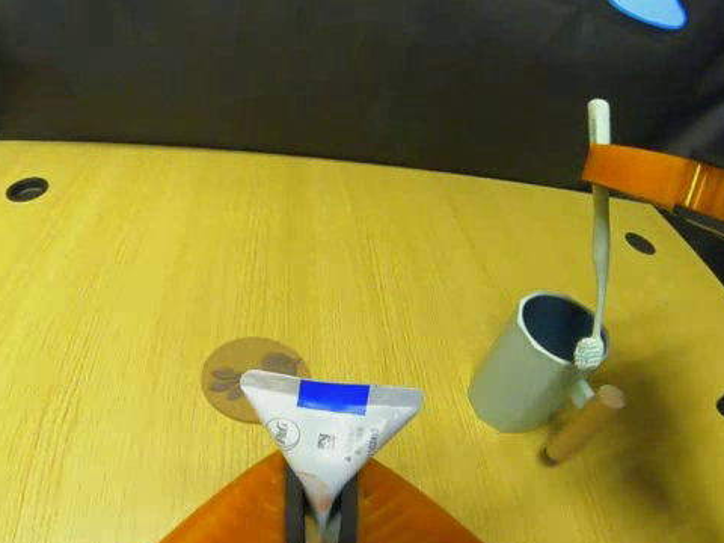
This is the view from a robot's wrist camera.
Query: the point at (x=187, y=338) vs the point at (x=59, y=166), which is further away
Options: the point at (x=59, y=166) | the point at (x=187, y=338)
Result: the point at (x=59, y=166)
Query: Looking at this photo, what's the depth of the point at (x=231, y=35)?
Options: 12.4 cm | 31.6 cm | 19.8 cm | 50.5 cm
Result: 50.5 cm
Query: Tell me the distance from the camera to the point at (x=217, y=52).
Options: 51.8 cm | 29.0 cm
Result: 51.8 cm
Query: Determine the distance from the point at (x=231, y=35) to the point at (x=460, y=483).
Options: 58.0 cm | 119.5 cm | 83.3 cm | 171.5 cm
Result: 58.0 cm
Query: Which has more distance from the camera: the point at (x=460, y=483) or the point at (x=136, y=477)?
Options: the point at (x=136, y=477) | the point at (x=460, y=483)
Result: the point at (x=460, y=483)
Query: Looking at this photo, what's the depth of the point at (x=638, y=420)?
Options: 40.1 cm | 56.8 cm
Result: 40.1 cm
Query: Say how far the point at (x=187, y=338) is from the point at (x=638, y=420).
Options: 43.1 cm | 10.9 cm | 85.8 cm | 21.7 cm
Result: 43.1 cm
